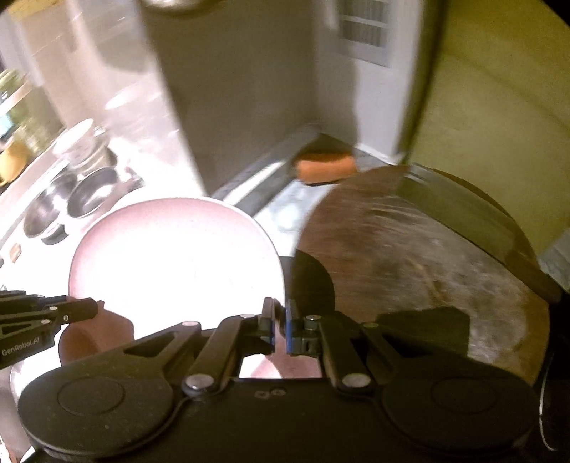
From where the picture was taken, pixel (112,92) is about 278 mm away.
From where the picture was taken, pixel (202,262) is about 186 mm away.
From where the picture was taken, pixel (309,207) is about 391 mm away.
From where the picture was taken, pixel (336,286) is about 251 mm away.
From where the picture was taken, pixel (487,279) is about 235 mm away.
